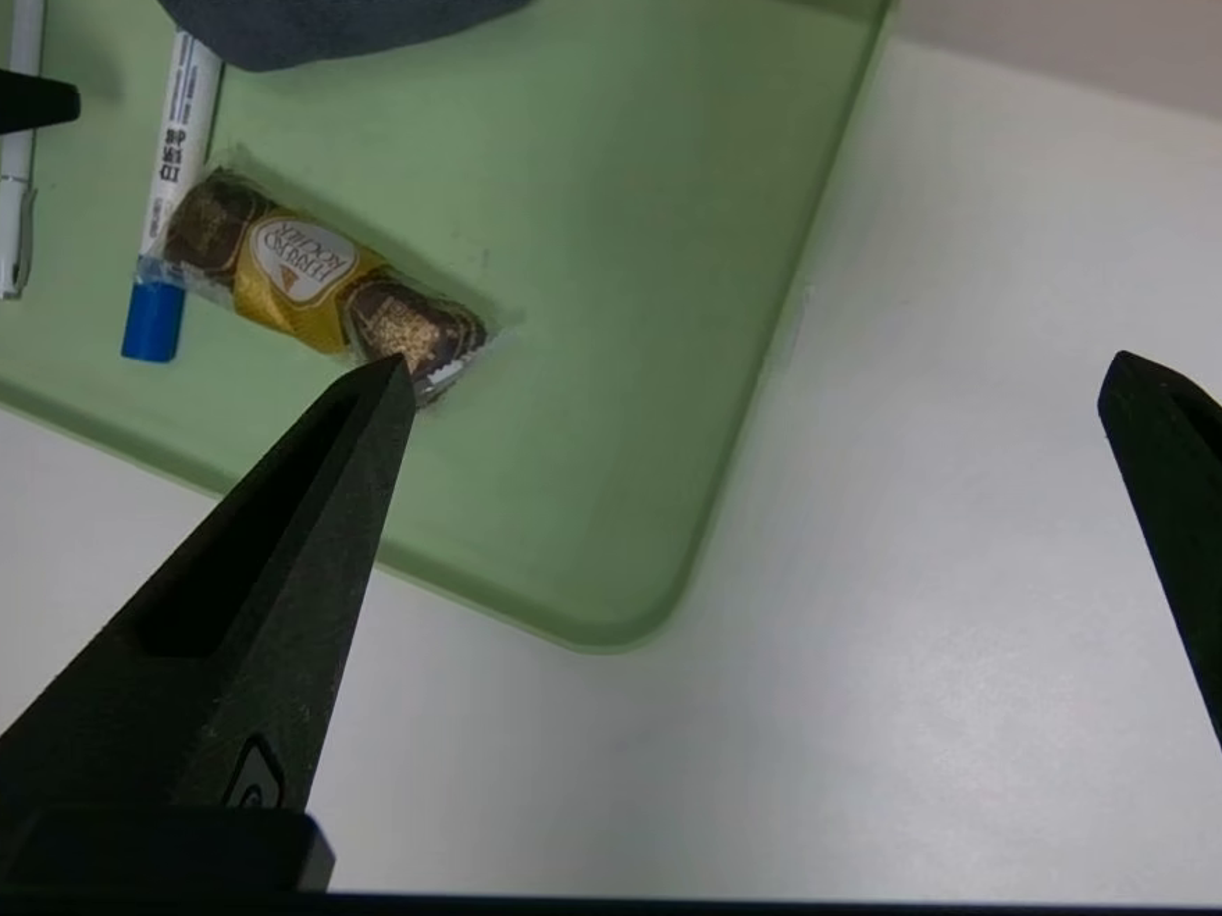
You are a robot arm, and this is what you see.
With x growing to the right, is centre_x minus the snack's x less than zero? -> No.
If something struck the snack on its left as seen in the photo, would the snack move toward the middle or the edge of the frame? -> The middle.
